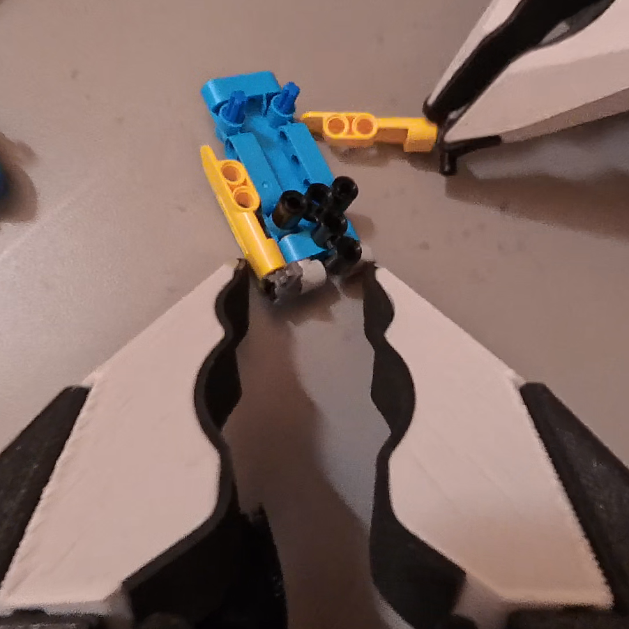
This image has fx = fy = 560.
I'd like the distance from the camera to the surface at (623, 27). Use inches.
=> Looks like 4.8 in.
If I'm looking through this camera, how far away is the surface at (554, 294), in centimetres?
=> I'd estimate 16.8 cm.
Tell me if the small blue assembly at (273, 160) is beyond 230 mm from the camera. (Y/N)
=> N
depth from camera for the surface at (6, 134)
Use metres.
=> 0.156 m or so.
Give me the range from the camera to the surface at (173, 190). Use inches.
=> It's roughly 6.3 in from the lens.
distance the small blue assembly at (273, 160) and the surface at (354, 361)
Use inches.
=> Roughly 2.4 in.
